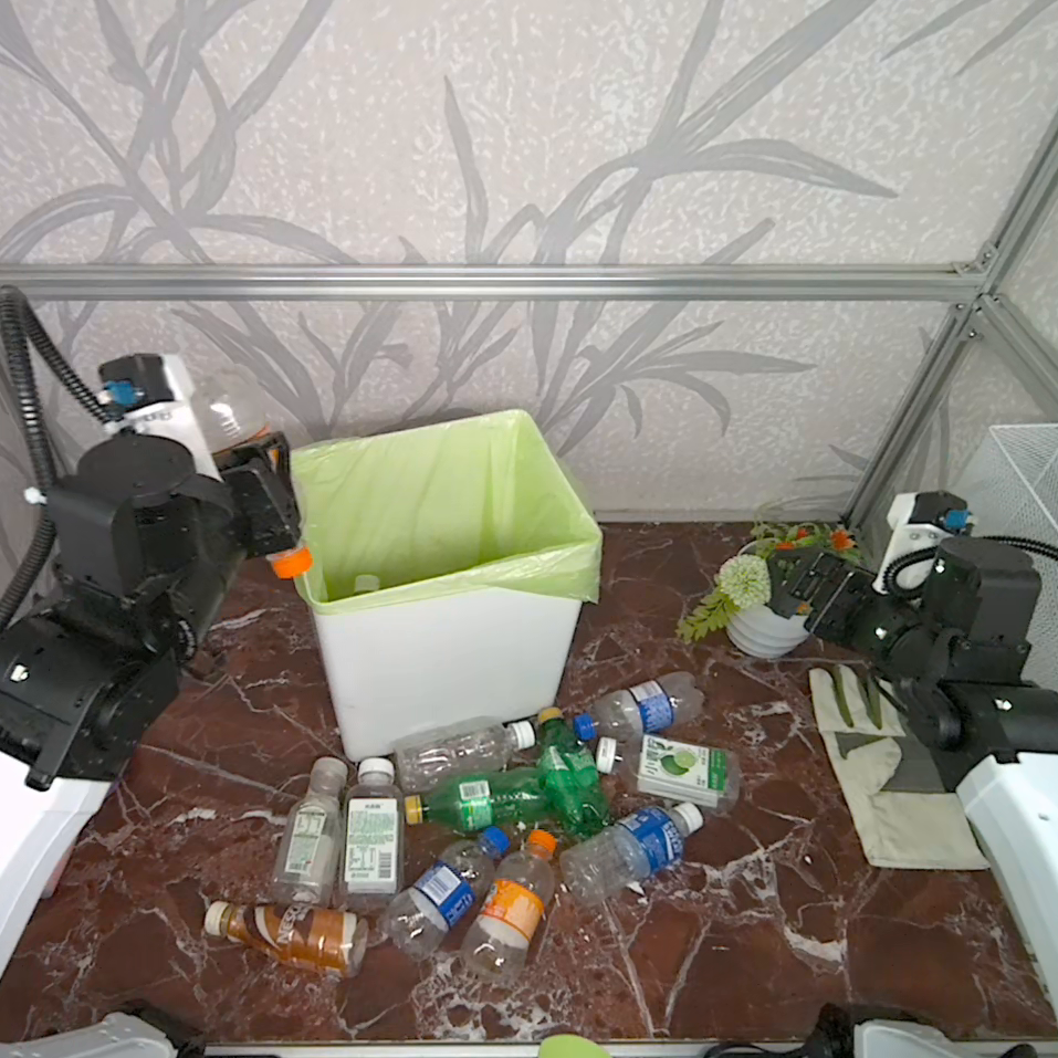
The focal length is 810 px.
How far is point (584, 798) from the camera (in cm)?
92.1
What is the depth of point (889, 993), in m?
0.814
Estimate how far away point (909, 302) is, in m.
1.021
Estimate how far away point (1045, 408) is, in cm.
87.5
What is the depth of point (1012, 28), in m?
0.795
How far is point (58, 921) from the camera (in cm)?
86.4
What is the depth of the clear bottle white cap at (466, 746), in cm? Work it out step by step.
Edge pixels: (395, 767), (536, 724)
Actual size ≈ 17.4 cm
Apparent size = √((536 - 395)² + (767 - 724)²) = 147 px
Depth = focal length × actual size / apparent size = 810 × 17.4 / 147 = 95.9 cm
